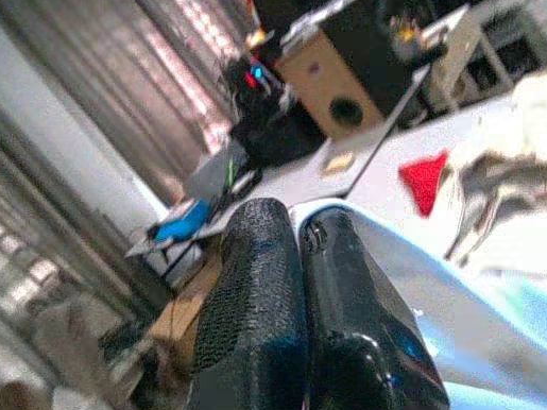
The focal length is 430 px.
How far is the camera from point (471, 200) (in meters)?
0.594

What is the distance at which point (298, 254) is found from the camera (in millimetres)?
79

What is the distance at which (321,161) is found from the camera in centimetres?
131.4

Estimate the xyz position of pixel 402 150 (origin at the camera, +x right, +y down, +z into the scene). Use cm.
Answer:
(29.8, -12.7, 101.2)

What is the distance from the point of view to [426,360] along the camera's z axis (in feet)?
0.206

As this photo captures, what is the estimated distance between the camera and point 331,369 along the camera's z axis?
0.197 ft

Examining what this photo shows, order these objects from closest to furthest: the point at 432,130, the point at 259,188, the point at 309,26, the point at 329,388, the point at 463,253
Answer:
the point at 329,388 < the point at 463,253 < the point at 432,130 < the point at 309,26 < the point at 259,188

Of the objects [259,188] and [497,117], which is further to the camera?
[259,188]

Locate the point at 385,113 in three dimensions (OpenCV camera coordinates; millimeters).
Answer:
(317, -262, 1234)

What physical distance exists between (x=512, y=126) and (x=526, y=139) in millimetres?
42

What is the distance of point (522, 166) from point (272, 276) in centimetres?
59.9

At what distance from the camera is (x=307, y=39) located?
3.910ft

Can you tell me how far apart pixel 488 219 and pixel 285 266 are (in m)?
0.571

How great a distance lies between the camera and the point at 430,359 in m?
0.064

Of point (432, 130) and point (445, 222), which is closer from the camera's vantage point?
point (445, 222)

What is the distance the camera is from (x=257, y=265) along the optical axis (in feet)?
0.231

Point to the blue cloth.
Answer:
[485, 335]

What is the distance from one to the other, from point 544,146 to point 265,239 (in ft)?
2.013
